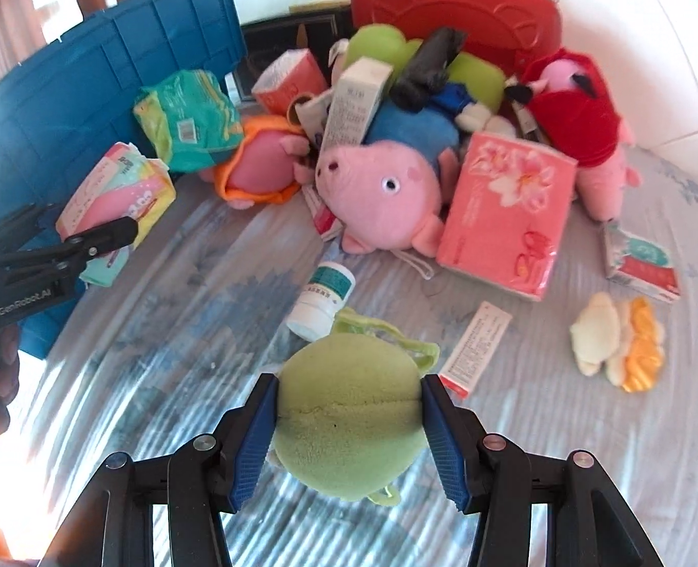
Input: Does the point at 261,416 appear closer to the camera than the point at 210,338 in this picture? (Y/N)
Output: Y
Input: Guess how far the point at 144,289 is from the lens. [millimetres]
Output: Roughly 305 mm
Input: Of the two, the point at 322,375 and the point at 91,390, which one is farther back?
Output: The point at 91,390
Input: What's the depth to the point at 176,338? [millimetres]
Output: Roughly 265 mm
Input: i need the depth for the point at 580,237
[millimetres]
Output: Roughly 272 mm
